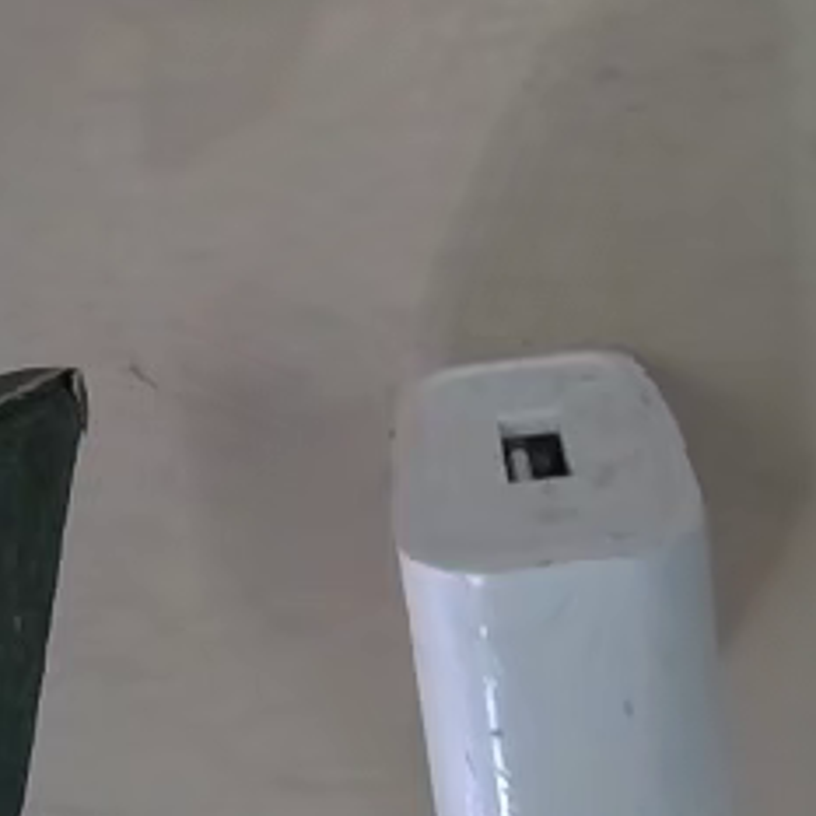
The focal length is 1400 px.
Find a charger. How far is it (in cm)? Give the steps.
Pixel: (565, 667)
Opposite edges: (424, 728), (721, 703)
Apparent size = √((721 − 424)² + (728 − 703)²) = 298 px
Physical size ≈ 2.2 cm
Depth = focal length × physical size ÷ apparent size = 1400 × 2.2 ÷ 298 = 10.3 cm
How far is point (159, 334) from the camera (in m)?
0.127
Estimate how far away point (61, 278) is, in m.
0.125
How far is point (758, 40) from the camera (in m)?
0.122
